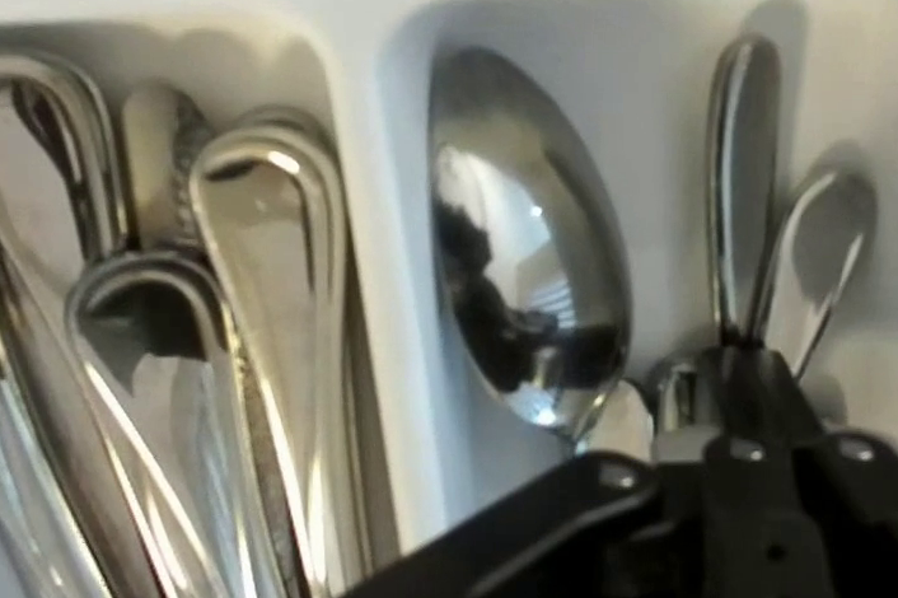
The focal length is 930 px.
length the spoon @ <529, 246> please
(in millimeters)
68 mm.
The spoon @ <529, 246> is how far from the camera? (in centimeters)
15 cm.
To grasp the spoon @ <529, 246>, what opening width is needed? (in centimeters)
3 cm.
